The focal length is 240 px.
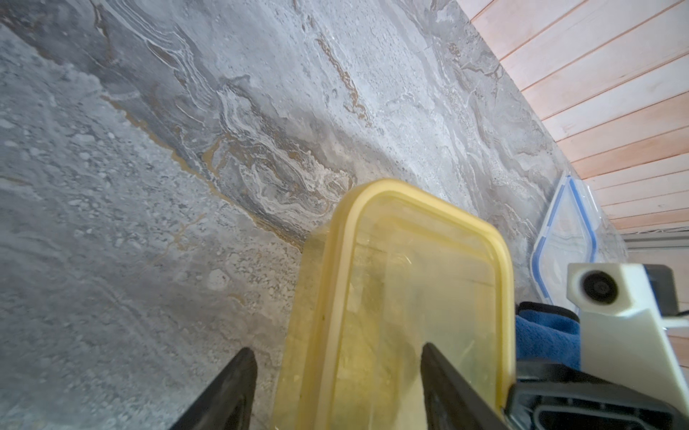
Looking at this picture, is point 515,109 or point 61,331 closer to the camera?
point 61,331

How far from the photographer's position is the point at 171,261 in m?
0.117

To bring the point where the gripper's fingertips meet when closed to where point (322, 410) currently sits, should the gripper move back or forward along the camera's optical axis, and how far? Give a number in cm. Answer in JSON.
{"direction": "back", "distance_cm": 1.7}

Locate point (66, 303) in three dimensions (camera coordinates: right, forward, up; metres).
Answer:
(-0.111, 0.098, -0.032)

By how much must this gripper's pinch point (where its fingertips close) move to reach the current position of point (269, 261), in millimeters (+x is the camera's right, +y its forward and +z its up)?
(-40, 46, 28)

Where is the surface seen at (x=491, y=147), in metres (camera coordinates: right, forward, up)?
(0.187, 0.295, 0.083)

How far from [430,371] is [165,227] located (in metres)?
0.130

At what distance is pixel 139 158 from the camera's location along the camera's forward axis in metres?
0.116

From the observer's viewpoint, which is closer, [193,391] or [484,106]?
[193,391]

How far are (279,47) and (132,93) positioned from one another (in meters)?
0.091

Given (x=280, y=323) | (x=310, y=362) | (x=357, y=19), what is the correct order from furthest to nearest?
(x=357, y=19) > (x=280, y=323) > (x=310, y=362)

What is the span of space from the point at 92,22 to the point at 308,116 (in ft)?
0.365

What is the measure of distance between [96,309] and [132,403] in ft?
0.135

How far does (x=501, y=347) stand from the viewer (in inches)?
4.91

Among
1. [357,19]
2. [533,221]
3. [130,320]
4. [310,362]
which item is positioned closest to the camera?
[310,362]

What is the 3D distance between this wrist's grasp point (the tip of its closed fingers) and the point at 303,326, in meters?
0.056

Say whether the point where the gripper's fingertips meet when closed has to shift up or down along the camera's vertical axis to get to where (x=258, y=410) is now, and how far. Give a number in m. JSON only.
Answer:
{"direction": "down", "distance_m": 0.045}

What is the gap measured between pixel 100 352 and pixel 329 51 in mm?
213

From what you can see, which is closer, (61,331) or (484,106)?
(61,331)

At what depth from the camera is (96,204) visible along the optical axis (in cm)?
10.6

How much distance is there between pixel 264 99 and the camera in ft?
0.500

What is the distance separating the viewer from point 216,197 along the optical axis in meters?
0.131

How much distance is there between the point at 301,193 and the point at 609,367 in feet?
0.694

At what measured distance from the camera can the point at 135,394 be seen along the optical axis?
0.344 ft

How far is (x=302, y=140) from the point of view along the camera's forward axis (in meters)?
0.162

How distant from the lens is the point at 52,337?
9.5cm

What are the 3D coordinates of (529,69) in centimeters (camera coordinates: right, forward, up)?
(29.2, 36.9, 21.6)
